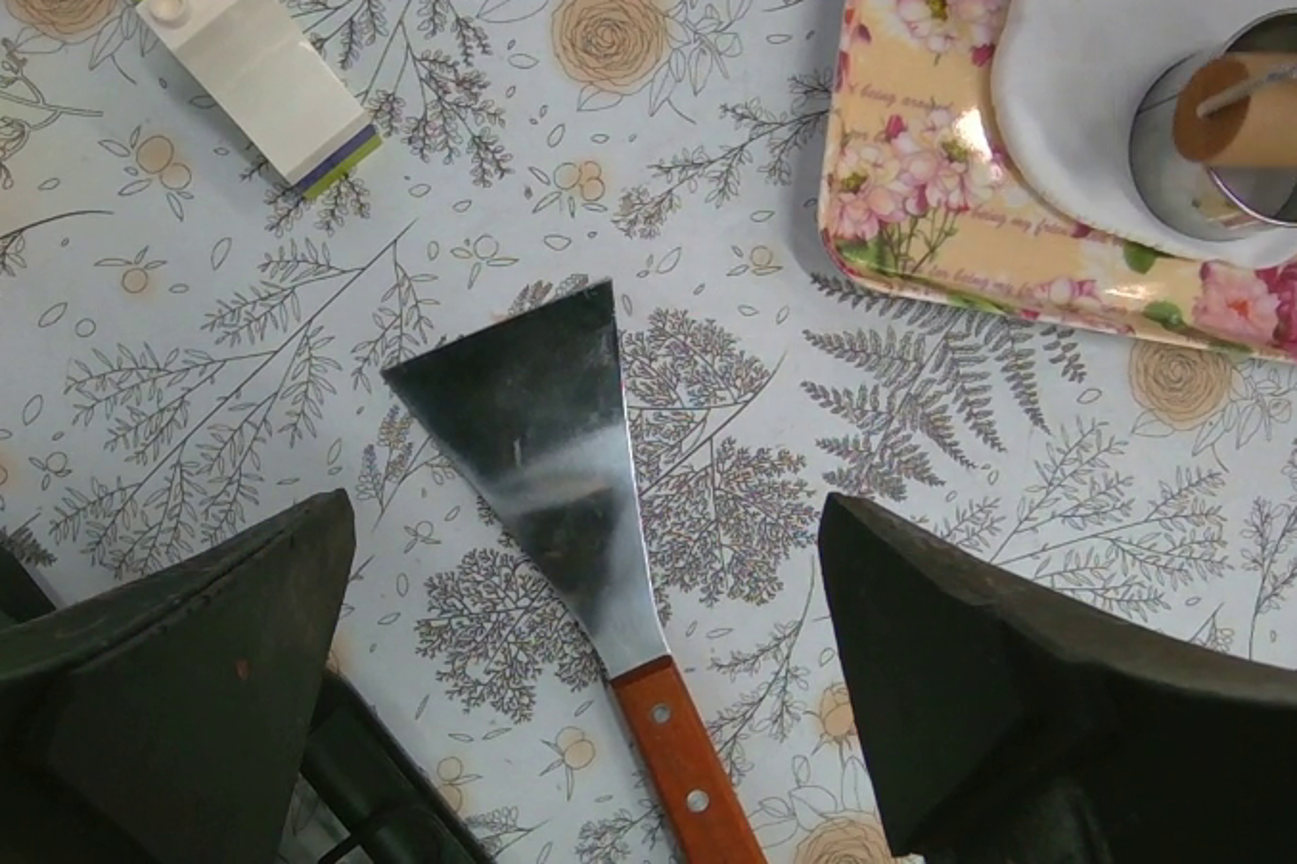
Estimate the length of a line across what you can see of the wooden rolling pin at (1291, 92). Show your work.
Real size ≈ 3.1 cm
Opposite edges: (1289, 166), (1293, 53)
Size in pixels = √((1293 − 1289)² + (166 − 53)²) = 113 px
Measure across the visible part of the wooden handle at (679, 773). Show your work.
Real size ≈ 2.2 cm
Opposite edges: (654, 785), (717, 756)
Size in pixels = √((717 − 654)² + (785 − 756)²) = 69 px
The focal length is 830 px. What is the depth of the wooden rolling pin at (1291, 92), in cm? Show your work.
Distance from the camera = focal length × real size ÷ size in pixels = 830 × 3.1 ÷ 113 = 22.8 cm
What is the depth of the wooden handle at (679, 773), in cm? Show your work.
Distance from the camera = focal length × real size ÷ size in pixels = 830 × 2.2 ÷ 69 = 26.5 cm
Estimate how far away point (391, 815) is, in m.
0.257
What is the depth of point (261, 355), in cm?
27.5
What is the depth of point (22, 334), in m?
0.269
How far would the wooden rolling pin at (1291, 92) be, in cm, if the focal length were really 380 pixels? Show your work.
Distance from the camera = focal length × real size ÷ size in pixels = 380 × 3.1 ÷ 113 = 10.4 cm
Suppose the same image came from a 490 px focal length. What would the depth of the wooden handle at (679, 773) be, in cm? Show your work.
Distance from the camera = focal length × real size ÷ size in pixels = 490 × 2.2 ÷ 69 = 15.6 cm
